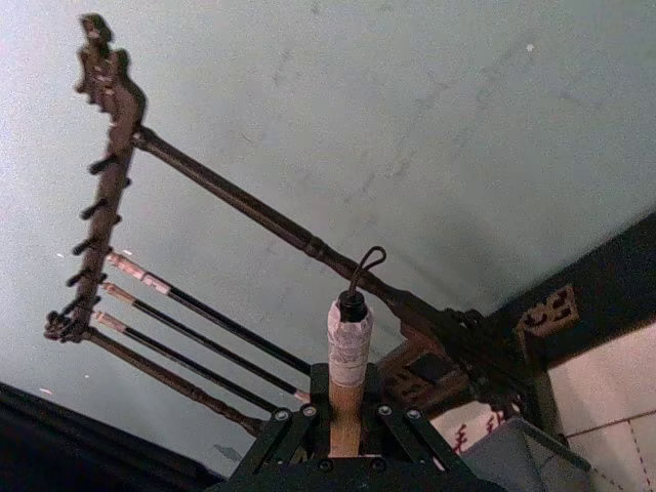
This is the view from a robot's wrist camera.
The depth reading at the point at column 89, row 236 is 30 centimeters.
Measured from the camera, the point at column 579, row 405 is 26 centimeters away.
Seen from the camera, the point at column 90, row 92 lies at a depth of 22 centimeters.
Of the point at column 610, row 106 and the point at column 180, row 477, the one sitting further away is the point at column 180, row 477.
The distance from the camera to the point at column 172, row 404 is 76 centimeters.
